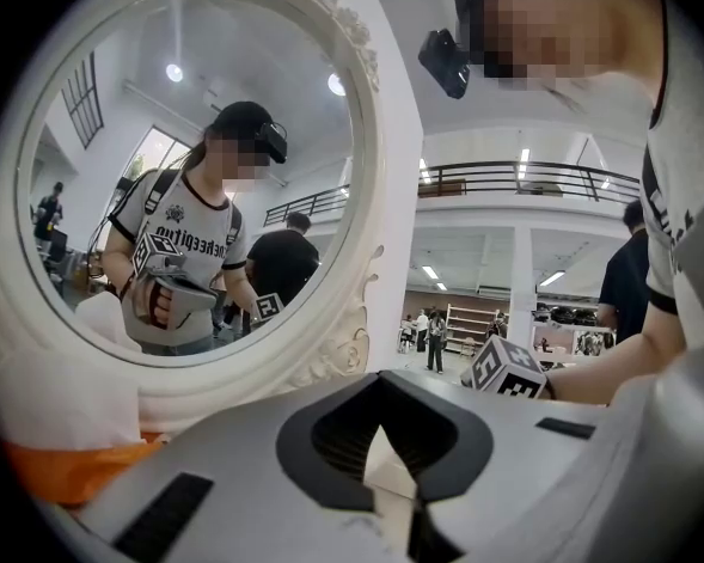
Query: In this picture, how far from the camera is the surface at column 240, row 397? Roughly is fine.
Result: 15 centimeters, roughly.
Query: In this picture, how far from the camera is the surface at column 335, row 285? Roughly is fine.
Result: 27 centimeters, roughly.
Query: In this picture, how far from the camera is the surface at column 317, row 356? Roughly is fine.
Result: 26 centimeters, roughly.
